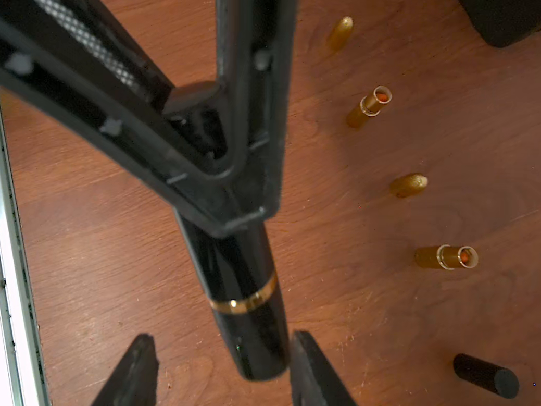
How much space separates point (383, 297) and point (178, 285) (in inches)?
7.44

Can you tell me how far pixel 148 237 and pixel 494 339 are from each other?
0.33 meters

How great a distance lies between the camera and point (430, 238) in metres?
0.37

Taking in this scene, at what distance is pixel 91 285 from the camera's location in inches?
11.95

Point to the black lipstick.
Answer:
(240, 277)

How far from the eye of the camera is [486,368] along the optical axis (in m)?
0.33

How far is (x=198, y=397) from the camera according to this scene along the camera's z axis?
1.017 feet

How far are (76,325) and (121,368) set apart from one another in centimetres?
26.1

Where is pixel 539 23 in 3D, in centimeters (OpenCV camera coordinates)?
(26.7, -17.0, 36.8)

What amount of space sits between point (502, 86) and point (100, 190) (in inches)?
17.42

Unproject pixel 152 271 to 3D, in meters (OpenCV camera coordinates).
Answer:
(-0.108, 0.057, 0.315)

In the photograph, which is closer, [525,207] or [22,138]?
[22,138]

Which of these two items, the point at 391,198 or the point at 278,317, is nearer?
the point at 278,317

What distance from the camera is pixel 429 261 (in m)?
0.35

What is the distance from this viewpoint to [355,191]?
0.36 meters

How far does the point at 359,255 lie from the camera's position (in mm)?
353

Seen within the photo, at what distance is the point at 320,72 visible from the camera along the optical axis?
373mm

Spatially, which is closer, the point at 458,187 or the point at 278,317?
the point at 278,317
